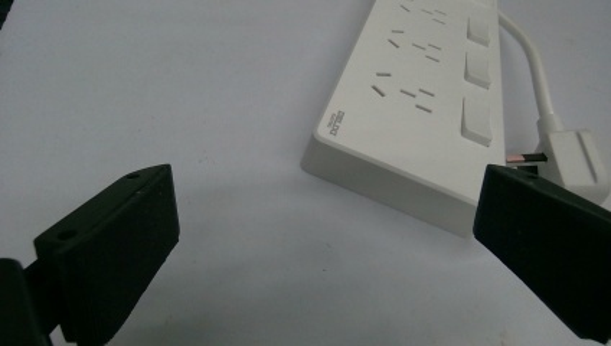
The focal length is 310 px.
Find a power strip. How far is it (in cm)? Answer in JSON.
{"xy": [405, 142], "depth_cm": 13.7}
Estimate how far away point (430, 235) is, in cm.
14.3
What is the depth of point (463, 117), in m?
0.15
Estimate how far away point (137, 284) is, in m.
0.07
